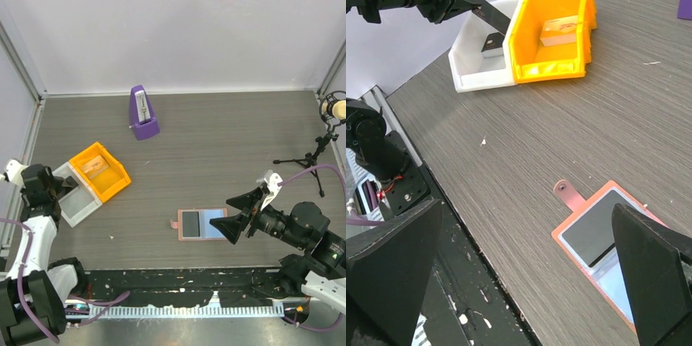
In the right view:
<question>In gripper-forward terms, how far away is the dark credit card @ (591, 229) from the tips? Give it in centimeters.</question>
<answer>Approximately 10.1 cm</answer>
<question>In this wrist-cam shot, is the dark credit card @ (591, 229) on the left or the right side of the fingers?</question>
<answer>Right</answer>
